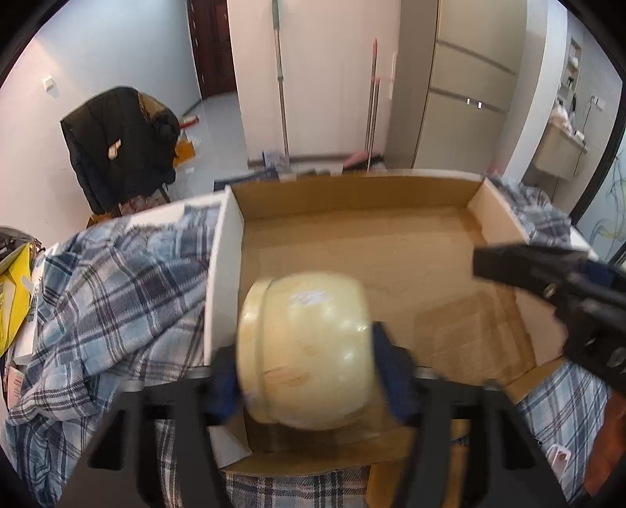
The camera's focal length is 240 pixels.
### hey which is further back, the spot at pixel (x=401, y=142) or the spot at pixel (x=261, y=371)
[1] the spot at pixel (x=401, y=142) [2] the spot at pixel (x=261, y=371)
[1]

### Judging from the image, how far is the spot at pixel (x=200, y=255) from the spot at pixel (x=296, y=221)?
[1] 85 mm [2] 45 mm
[1]

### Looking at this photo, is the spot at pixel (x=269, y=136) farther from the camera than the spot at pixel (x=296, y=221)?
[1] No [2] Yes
[2]

